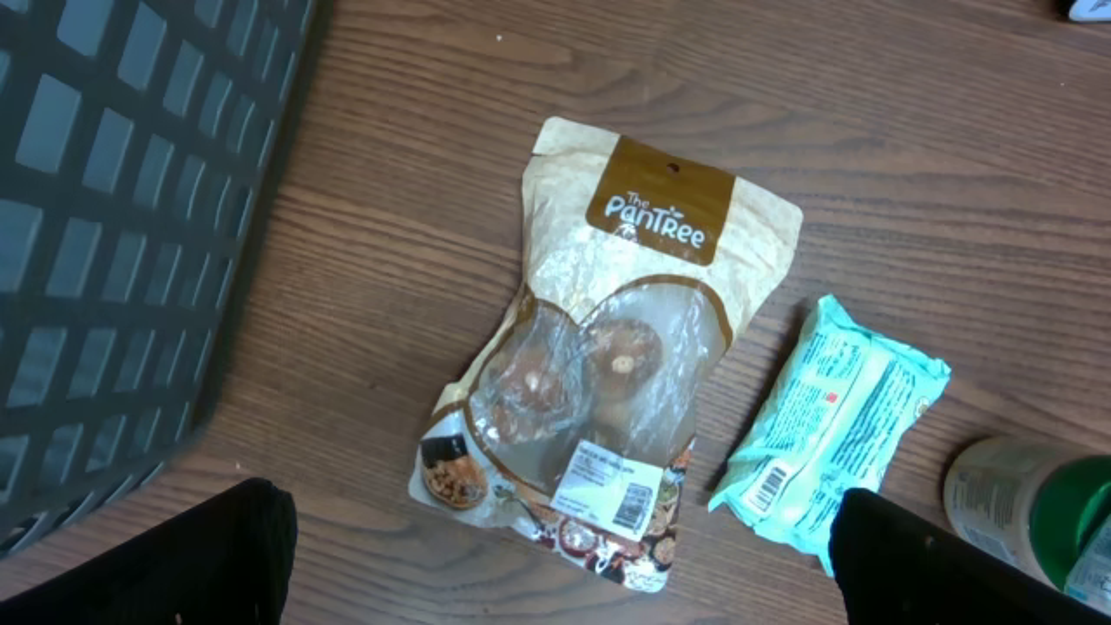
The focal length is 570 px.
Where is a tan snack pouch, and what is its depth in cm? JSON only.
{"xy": [552, 453], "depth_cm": 28.3}
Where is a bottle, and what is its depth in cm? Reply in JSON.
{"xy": [1028, 488], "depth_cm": 25.6}
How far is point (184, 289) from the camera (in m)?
0.240
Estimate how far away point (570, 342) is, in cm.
28.6
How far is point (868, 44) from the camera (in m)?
0.325
